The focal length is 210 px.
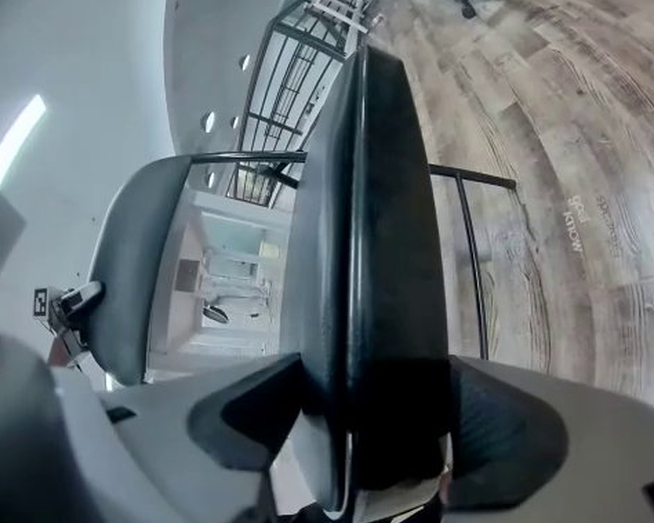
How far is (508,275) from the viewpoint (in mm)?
343

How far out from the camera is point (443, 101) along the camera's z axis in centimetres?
57.1

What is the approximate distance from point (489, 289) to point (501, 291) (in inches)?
1.25

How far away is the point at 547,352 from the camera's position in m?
0.239

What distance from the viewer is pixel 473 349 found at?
15.43 inches

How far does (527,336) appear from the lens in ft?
0.926

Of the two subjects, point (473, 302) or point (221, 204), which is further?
point (221, 204)

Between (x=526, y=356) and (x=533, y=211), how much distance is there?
12.08 inches

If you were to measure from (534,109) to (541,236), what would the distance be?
1.109ft

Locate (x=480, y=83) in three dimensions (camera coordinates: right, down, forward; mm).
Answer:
(465, -581, 419)

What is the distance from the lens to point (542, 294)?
0.878 ft

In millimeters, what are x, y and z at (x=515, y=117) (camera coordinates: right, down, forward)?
(467, -377, 329)

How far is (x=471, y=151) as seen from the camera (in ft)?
1.510

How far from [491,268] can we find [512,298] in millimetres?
86

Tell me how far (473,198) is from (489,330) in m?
0.341

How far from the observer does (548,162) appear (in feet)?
0.862

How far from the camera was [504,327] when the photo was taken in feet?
1.095

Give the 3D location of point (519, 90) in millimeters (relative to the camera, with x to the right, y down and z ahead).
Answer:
(493, -470, 306)

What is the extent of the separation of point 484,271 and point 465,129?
448 millimetres
